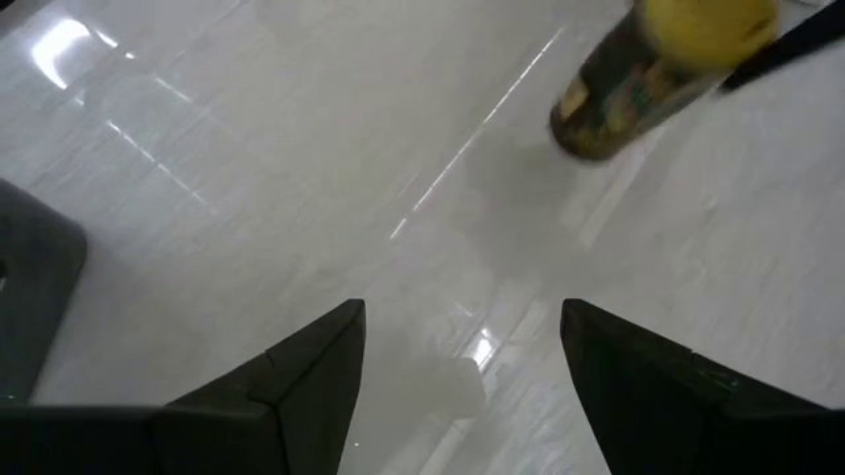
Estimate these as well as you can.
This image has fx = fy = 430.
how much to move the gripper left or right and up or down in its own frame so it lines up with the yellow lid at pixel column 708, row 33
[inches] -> Aligning the claw with the yellow lid at pixel column 708, row 33 in the tool frame takes 4 inches to the right and 3 inches up.
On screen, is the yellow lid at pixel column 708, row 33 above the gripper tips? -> Yes.
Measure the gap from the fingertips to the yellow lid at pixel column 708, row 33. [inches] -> About 6 inches from the yellow lid at pixel column 708, row 33.
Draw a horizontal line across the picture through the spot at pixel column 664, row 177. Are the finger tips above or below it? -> The finger tips appear below the spot at pixel column 664, row 177 in the picture.
